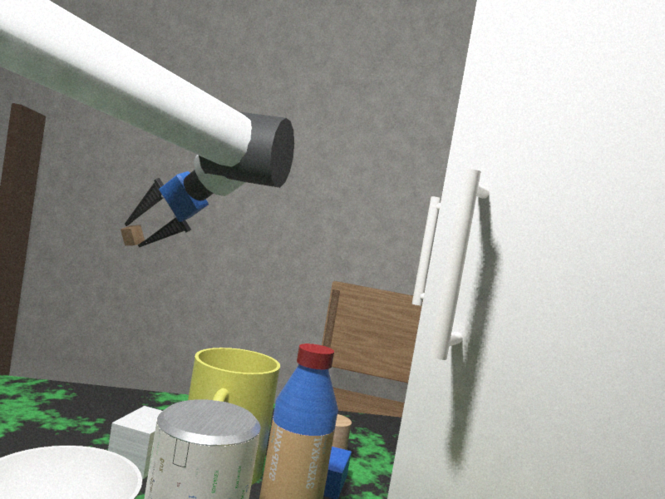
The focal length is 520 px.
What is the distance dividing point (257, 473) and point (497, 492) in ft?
0.847

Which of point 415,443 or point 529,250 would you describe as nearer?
point 529,250

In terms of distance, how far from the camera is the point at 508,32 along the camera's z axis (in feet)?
1.157

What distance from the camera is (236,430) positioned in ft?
1.199

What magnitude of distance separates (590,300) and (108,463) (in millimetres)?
398

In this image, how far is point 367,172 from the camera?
279.8 centimetres

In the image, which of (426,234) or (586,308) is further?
(426,234)

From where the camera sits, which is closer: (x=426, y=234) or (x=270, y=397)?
(x=270, y=397)

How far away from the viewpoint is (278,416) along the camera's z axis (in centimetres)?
42.8

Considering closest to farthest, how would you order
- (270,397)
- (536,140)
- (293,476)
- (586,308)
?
1. (586,308)
2. (536,140)
3. (293,476)
4. (270,397)

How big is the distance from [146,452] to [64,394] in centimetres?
22.6

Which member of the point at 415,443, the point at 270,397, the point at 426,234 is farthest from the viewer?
the point at 426,234

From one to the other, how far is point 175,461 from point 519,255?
26.4cm

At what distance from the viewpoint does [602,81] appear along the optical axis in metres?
0.321

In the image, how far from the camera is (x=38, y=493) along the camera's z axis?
42.2cm

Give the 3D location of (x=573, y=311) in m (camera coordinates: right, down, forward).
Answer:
(0.148, 0.038, 0.323)

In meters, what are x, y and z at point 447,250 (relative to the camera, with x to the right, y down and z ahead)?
(0.081, 0.001, 0.368)

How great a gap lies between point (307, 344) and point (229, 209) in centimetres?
255.3

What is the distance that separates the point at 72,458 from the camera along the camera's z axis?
1.459ft

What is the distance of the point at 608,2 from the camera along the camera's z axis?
1.053ft

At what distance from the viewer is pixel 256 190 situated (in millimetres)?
2894

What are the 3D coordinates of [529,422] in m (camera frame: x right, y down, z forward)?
(0.125, 0.110, 0.333)

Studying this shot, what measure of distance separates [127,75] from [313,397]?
0.348 m
